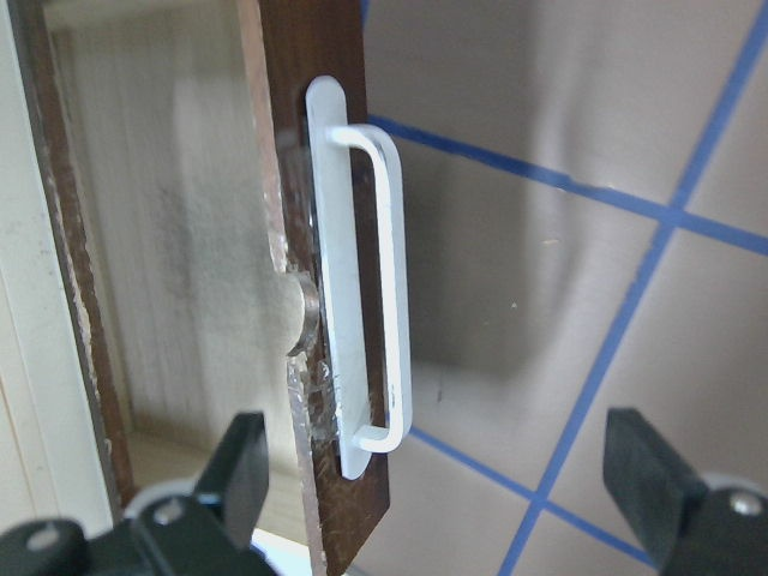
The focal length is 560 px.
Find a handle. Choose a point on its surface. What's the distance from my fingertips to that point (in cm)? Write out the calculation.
Where the fingertips would meet: pixel (433, 422), depth ≈ 15.9 cm
Handle: pixel (331, 137), depth ≈ 24.3 cm
Ahead = object depth − fingertip depth = 24.3 − 15.9 = 8.4 cm
Right of the fingertips ≈ -3.8 cm
Down from the fingertips ≈ -10.3 cm
Distance = √(ahead² + right² + down²) = √(8.4² + (-3.8)² + (-10.3)²) = 13.8 cm
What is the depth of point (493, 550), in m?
0.472
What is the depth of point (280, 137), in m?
0.223
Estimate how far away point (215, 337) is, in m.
0.377
